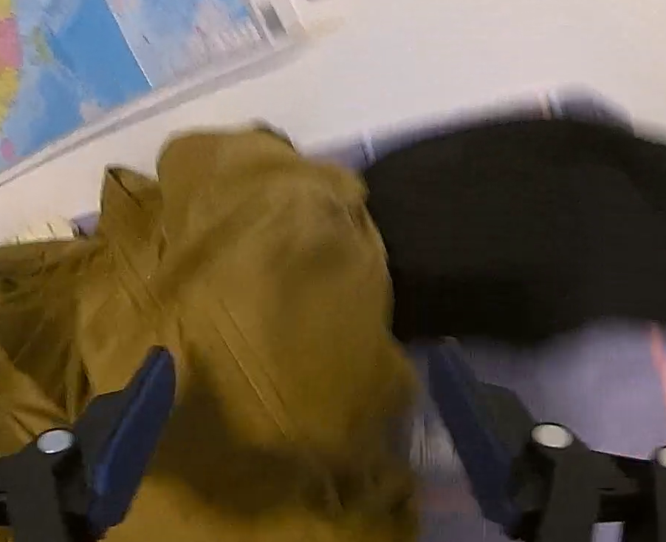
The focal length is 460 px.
Camera distance of the spot at (x=663, y=219), in inches? Answer in JSON. Answer: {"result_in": 9.4}
Give me the range from the camera to the spot at (x=598, y=427). (Unit: inches) Answer in JSON. Answer: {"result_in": 6.9}
Please give distance of the spot at (x=255, y=131) from the black garment at (x=541, y=228). (Unit: inches) Answer in JSON. Answer: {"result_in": 9.7}
Which lies at a shorter distance from the camera: the black garment at (x=541, y=228) or the spot at (x=567, y=80)? Answer in JSON. Answer: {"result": "black garment at (x=541, y=228)"}
Which of the spot at (x=481, y=401) and the spot at (x=476, y=282) is at the front, depth-wise? Answer in JSON. Answer: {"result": "spot at (x=481, y=401)"}
What's the camera's distance to the spot at (x=255, y=131), in inches? Answer in JSON. Answer: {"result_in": 14.7}
